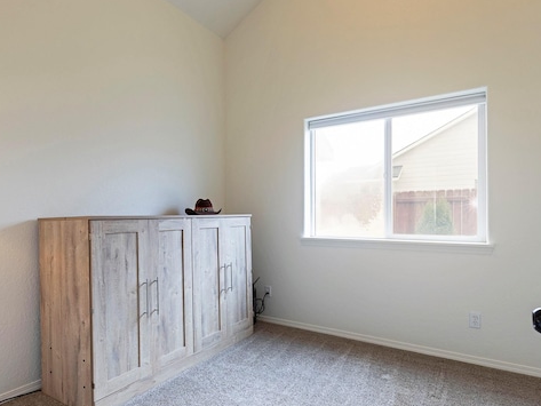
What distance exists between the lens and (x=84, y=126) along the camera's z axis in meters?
2.39

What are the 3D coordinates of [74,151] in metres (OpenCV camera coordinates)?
(-1.37, -0.36, 2.32)

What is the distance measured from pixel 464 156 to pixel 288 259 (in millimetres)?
1733

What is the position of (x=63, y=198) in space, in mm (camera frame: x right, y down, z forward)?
(-1412, -28, 2238)

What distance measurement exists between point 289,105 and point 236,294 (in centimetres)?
186

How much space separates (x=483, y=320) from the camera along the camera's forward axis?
7.90 feet

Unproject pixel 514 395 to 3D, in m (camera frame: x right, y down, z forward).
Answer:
(1.49, 1.18, 2.01)

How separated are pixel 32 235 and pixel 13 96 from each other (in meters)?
0.85

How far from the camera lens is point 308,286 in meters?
3.15

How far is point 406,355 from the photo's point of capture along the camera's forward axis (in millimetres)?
2577

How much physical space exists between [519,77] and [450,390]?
2.13m

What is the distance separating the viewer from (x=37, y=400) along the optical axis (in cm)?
192

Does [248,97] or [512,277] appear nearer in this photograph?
[512,277]

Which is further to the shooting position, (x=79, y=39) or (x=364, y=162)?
(x=364, y=162)

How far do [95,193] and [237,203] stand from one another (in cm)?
150

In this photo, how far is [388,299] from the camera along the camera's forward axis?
2.76 metres

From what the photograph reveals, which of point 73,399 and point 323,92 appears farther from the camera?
point 323,92

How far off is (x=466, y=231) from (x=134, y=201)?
2635 millimetres

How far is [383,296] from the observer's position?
278 centimetres

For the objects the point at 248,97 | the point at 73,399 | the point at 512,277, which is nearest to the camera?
the point at 73,399

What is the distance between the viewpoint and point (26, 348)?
2002mm

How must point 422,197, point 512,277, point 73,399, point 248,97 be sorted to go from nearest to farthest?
point 73,399 < point 512,277 < point 422,197 < point 248,97

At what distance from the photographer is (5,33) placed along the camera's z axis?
2.00 m
